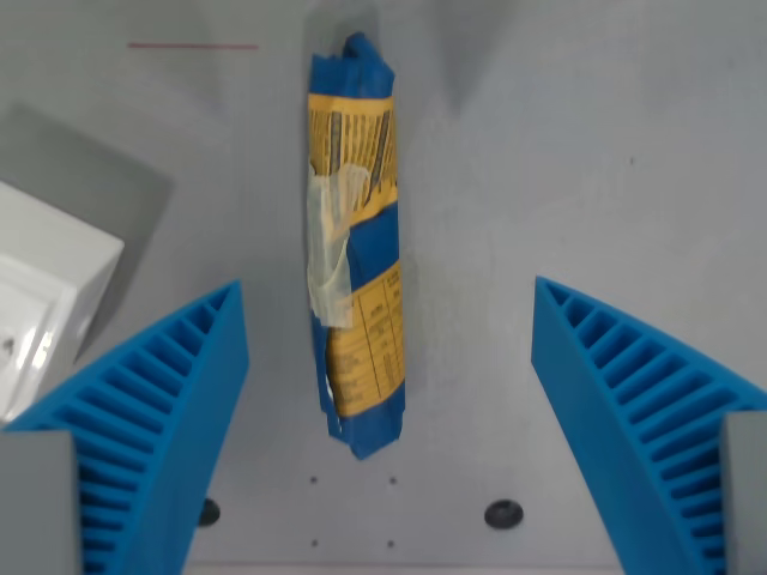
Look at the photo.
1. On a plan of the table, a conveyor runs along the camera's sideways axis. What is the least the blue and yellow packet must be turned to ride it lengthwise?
~88 degrees.
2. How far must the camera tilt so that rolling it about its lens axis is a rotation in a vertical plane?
~66 degrees.
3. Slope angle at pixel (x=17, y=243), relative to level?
~88 degrees.
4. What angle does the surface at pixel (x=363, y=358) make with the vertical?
~58 degrees.
